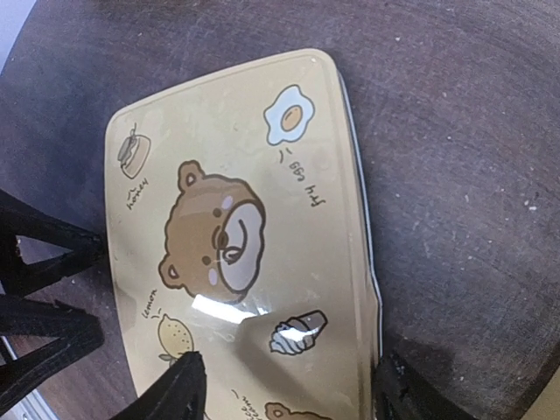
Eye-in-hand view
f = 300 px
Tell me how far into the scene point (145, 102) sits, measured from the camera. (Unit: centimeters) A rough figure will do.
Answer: About 12 cm
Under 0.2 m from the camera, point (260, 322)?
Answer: Yes
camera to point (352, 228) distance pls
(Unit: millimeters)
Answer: About 94 mm
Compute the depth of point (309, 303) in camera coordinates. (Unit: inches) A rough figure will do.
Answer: About 4 in
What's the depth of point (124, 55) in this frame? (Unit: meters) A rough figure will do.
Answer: About 0.15 m
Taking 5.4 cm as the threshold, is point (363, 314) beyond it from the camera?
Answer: Yes
